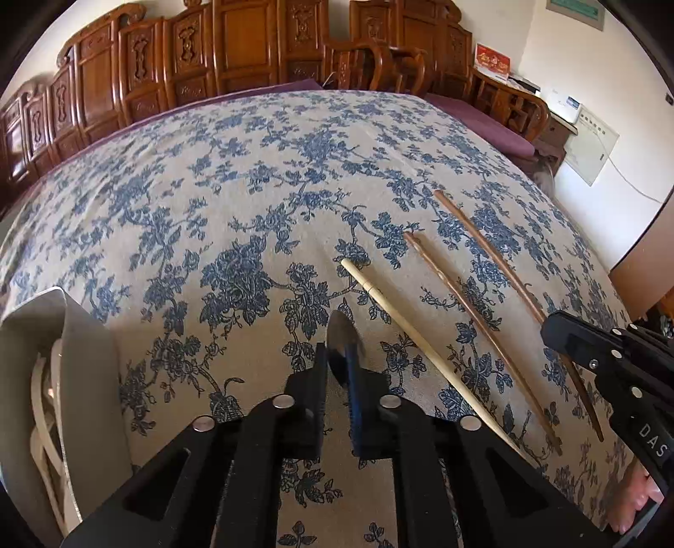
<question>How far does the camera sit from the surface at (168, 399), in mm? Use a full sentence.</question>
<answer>The surface at (168, 399) appears at a camera distance of 112 mm.</answer>
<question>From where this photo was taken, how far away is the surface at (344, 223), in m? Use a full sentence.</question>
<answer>The surface at (344, 223) lies at roughly 0.194 m from the camera.</answer>
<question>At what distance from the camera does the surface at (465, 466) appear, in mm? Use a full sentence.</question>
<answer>The surface at (465, 466) sits 48 mm from the camera.</answer>
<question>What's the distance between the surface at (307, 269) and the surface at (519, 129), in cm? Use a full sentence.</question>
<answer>Measured point to point, the surface at (307, 269) and the surface at (519, 129) are 128.6 cm apart.</answer>
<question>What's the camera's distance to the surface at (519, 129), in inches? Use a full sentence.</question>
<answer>The z-distance from the camera to the surface at (519, 129) is 31.5 in.</answer>
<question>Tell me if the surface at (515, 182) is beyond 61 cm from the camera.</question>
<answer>no</answer>
